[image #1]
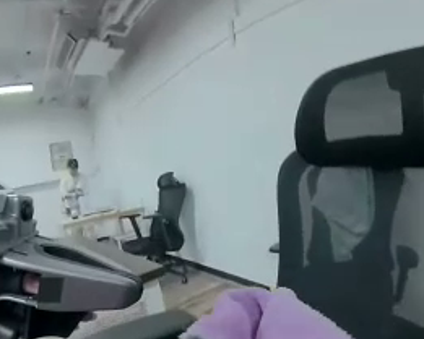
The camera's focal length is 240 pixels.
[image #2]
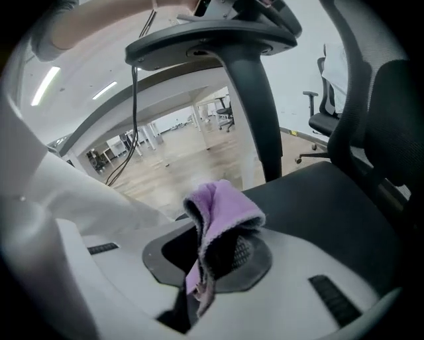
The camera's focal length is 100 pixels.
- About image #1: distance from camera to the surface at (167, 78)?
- It's about 2.81 m away.
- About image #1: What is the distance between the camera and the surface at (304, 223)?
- Roughly 0.44 m from the viewpoint.
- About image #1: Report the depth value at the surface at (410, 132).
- The camera is 0.29 m from the surface at (410, 132).
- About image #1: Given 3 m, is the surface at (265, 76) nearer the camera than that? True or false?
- true
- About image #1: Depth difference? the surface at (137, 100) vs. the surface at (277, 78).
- About 1.68 m.
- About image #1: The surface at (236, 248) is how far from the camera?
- The depth is 2.09 m.
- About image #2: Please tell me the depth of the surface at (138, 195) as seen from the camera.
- It's 1.10 m away.
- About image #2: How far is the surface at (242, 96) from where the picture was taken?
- 0.12 m or so.
